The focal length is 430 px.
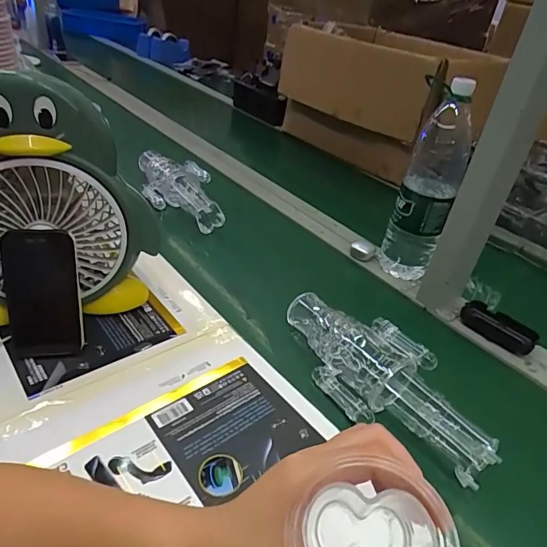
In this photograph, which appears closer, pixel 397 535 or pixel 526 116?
pixel 397 535

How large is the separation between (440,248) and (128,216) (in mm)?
454

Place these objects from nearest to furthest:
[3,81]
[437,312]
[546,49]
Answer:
[3,81], [546,49], [437,312]

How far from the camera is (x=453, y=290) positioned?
715 mm

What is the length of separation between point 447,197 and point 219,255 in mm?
417

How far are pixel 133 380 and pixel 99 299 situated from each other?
132 mm

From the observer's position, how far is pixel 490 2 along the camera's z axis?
87.64 inches

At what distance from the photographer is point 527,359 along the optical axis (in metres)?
0.629

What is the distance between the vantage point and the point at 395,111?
3.179ft

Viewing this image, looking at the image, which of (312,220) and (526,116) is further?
(312,220)

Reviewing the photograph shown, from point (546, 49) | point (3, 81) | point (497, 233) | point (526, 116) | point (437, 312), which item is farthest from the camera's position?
point (497, 233)

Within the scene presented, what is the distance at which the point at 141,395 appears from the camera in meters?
0.496

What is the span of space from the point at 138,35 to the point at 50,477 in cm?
237.2

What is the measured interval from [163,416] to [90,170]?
297 mm

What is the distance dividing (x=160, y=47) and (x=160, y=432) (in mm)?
2019

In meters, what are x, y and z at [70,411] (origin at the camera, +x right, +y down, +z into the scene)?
(-0.219, 0.149, 0.470)

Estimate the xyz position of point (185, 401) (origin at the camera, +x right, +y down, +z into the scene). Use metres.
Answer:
(-0.099, 0.144, 0.488)

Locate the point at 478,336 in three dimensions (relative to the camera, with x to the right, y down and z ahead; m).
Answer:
(0.312, 0.096, 0.662)

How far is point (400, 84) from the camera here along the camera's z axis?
35.34 inches

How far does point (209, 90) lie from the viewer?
163.2cm

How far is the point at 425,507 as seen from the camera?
7.65 inches

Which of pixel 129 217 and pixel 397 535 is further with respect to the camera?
pixel 129 217

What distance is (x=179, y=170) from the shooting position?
2.888 ft
